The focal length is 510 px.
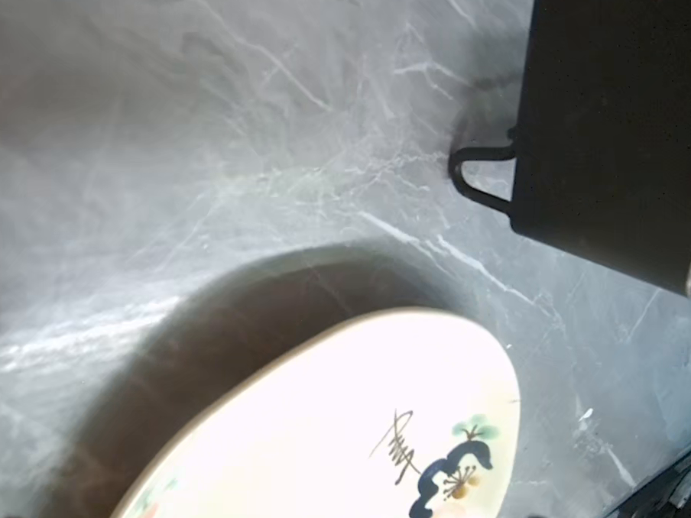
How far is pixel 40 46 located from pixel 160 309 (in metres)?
0.07

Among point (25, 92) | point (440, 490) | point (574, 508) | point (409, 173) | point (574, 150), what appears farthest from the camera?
point (574, 508)

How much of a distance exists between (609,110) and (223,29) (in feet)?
0.31

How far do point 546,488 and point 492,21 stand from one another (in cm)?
28.8

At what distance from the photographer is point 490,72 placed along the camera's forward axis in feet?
0.60

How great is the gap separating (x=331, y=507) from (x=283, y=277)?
0.342 ft

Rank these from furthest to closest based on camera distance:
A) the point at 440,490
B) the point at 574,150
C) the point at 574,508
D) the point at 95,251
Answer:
the point at 574,508
the point at 440,490
the point at 574,150
the point at 95,251

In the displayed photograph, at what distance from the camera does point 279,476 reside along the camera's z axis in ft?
0.61

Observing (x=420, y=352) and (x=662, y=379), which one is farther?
(x=662, y=379)

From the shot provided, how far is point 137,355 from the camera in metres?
0.14

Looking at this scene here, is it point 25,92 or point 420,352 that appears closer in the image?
point 25,92

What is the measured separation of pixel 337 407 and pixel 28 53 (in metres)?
0.14

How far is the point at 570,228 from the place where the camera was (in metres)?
0.15

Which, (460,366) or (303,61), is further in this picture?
(460,366)

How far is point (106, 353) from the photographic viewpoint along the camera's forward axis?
130 millimetres

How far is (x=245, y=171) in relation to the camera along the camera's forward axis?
0.14 metres

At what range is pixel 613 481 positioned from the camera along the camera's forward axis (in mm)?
427

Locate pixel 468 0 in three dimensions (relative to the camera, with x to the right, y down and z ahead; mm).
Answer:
(36, -75, 165)

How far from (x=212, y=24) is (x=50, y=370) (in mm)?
90

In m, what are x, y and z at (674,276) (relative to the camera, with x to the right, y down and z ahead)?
(0.077, 0.004, 0.134)

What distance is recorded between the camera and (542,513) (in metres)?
0.36

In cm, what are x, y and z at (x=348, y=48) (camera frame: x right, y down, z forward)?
(0.0, -5.5, 14.4)

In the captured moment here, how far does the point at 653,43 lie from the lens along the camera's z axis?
0.403ft
